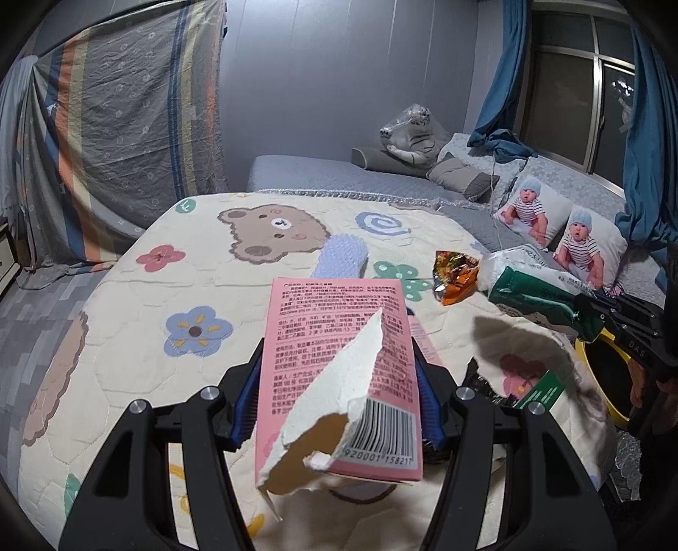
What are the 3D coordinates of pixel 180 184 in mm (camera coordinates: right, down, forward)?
(-901, -517, 1221)

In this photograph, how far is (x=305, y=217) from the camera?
1.691 feet

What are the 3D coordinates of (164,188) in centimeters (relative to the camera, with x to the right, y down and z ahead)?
(-99.8, -49.6, 118.8)

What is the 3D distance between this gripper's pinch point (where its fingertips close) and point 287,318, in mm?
35

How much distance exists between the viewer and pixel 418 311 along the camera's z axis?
31.9 cm

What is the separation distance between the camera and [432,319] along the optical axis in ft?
1.006

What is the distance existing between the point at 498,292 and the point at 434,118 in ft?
7.129

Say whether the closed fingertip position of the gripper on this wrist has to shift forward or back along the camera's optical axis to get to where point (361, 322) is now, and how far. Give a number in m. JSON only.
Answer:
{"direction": "back", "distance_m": 0.021}

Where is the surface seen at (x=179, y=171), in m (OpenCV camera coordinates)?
(-0.895, -0.587, 1.182)

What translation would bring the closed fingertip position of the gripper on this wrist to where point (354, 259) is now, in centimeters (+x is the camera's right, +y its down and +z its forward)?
(2.0, -5.6, 21.6)

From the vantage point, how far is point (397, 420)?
2.84 inches

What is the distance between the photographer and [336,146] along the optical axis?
1.928 meters

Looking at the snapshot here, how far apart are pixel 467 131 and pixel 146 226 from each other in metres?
2.831

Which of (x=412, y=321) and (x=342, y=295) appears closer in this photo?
(x=342, y=295)

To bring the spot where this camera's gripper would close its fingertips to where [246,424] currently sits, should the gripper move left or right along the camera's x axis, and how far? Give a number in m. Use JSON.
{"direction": "left", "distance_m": 0.030}

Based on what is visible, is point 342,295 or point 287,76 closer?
point 342,295

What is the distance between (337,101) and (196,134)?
1.126 meters

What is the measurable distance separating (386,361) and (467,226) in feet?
3.966

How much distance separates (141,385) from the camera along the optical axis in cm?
17.0

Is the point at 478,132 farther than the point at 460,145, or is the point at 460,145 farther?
the point at 460,145

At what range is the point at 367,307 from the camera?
115mm

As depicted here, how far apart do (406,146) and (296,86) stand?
98.3 cm

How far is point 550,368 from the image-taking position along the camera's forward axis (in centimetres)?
23.0

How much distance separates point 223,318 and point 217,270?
96 mm

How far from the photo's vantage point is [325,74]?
1.545 metres

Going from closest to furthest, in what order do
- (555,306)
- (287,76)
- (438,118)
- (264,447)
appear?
(264,447) → (555,306) → (287,76) → (438,118)

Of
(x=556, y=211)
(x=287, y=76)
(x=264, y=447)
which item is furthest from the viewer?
(x=287, y=76)
